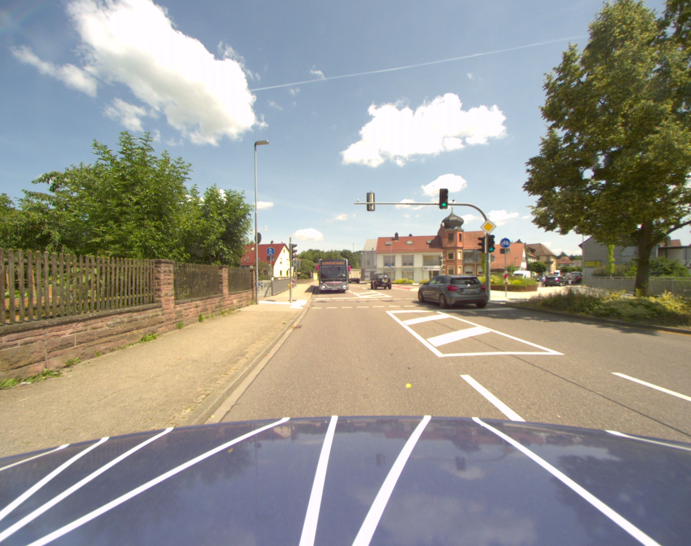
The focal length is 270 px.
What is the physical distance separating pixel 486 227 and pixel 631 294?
20.5 feet

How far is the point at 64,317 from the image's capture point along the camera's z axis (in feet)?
14.2

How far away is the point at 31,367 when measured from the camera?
359 centimetres

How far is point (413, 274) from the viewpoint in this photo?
53.5 meters

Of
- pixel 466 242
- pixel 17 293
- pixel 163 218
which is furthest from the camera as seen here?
pixel 466 242

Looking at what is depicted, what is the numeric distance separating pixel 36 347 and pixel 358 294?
19.4 meters

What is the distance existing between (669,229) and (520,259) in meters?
63.5

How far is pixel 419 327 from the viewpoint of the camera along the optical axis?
8.33m

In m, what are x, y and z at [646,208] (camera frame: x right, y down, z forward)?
(8.51, -1.80, 8.17)

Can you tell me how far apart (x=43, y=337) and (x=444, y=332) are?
26.2 feet

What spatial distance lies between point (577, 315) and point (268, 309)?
38.6 ft

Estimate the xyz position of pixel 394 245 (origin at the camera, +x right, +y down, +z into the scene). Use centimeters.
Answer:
(948, -542, 5499)

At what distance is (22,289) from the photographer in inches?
145

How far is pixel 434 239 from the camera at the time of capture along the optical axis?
5497 cm

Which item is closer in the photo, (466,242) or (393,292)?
(393,292)

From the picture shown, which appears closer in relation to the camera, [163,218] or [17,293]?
[17,293]

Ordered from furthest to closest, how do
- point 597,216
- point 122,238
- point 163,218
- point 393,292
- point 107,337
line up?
point 393,292
point 597,216
point 163,218
point 122,238
point 107,337

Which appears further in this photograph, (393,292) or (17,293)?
(393,292)

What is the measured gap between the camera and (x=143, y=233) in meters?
6.75

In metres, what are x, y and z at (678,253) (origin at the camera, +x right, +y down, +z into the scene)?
(53.54, -3.04, 46.50)

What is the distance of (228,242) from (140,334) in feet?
21.1

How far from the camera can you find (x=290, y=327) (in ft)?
27.9

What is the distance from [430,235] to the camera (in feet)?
185
